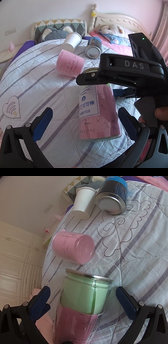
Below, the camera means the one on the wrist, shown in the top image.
Operator: Is the pink bed at (x=121, y=49) nearer to the camera than the round striped quilt at (x=34, y=82), or the other way round?
(1) the pink bed
(2) the round striped quilt
Robot: (2) the round striped quilt
Operator: The white paper cup at (x=72, y=41) is how far from the camera?
(1) 27.2 centimeters
(2) 100.0 centimeters
(3) 52.2 centimeters
Robot: (1) 27.2 centimeters
Operator: Find the depth of the pink cup at (x=70, y=64).
(1) 33.4 centimeters
(2) 18.2 centimeters
Robot: (2) 18.2 centimeters
